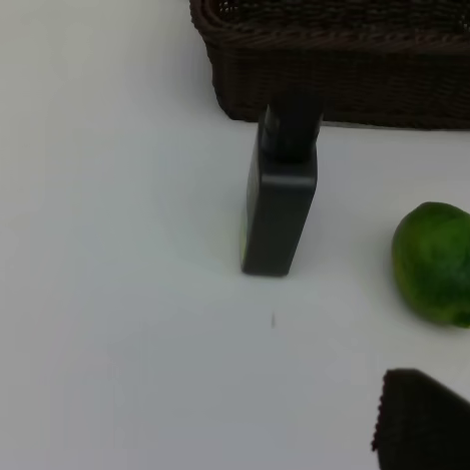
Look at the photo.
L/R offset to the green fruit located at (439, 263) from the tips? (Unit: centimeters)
17.0 centimeters to the right

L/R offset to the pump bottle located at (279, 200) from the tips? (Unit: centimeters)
6.6 centimeters to the right

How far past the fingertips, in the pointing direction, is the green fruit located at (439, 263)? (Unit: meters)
Around 0.243 meters

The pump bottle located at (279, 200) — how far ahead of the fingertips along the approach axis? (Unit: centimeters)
Around 23.6 centimeters

